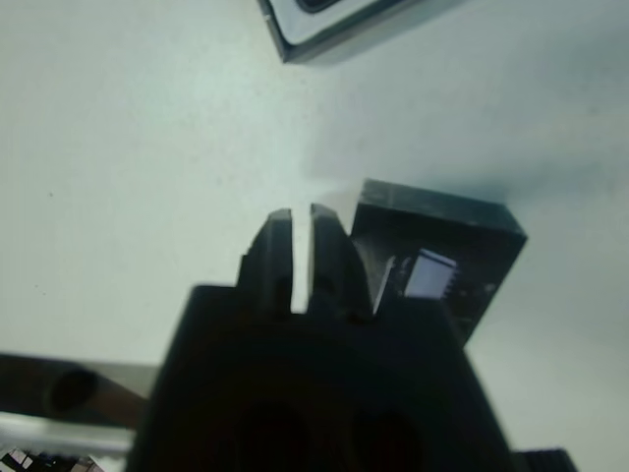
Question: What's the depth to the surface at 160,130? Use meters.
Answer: 0.141 m

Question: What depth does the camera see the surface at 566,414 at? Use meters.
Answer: 0.147 m

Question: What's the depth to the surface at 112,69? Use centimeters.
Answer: 13.3 cm

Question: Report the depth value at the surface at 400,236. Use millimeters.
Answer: 100 mm

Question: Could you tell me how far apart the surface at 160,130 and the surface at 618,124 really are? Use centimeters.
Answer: 17.9 cm

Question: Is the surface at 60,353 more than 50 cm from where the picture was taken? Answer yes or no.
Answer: No

